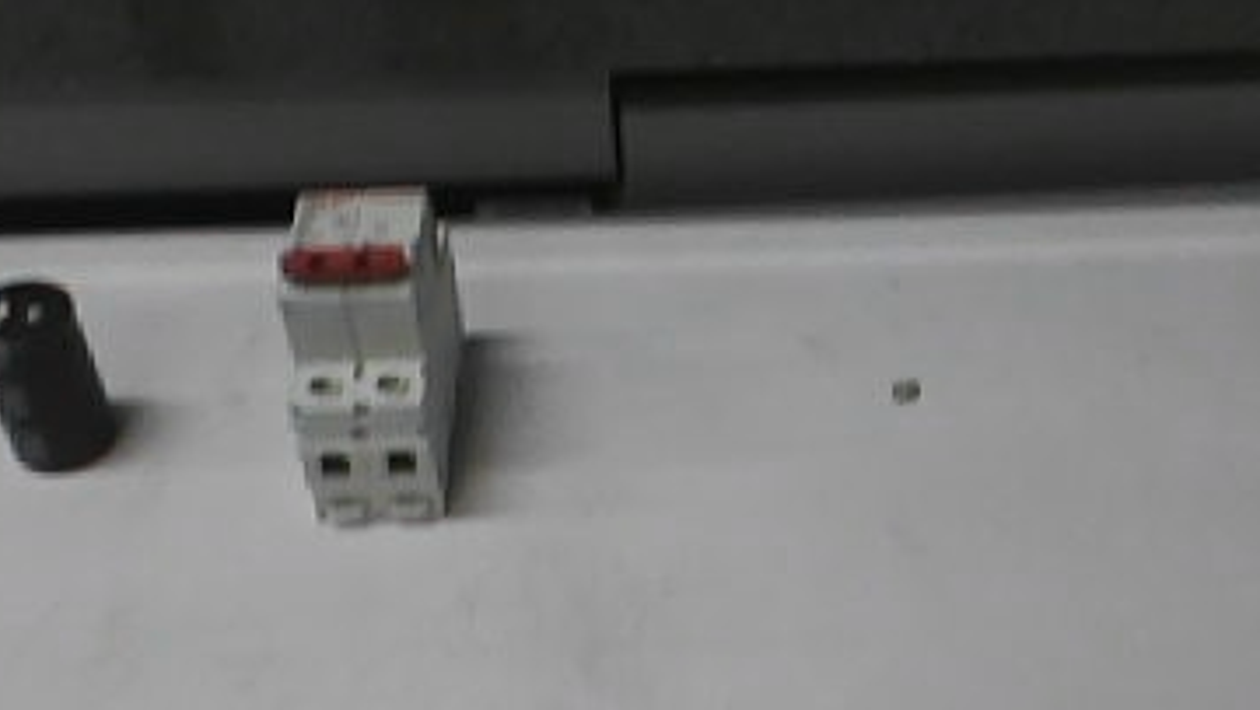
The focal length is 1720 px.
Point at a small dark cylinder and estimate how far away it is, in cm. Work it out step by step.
Pixel: (26, 341)
Edge pixels: (3, 288), (82, 467)
Size in the image = √((82 − 3)² + (467 − 288)²) = 196 px
Real size ≈ 5.3 cm
Distance from the camera = focal length × real size ÷ size in the image = 1720 × 5.3 ÷ 196 = 46.5 cm
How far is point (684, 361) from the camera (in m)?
0.512
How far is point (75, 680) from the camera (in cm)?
43.7
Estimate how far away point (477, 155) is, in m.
0.549
